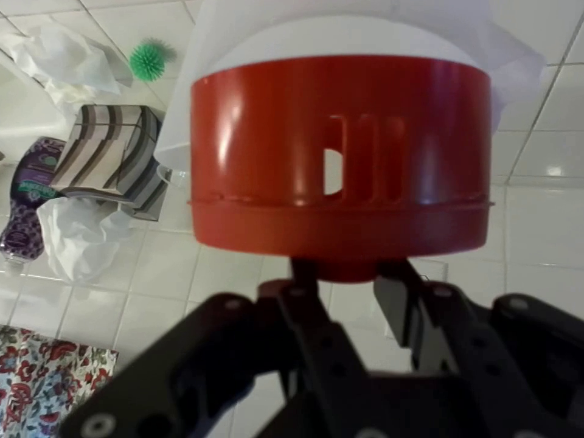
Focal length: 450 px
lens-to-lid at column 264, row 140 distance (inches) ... 5.3
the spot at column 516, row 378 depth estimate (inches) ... 3.5
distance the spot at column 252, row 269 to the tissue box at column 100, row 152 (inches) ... 11.1
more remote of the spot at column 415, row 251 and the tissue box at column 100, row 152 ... tissue box at column 100, row 152
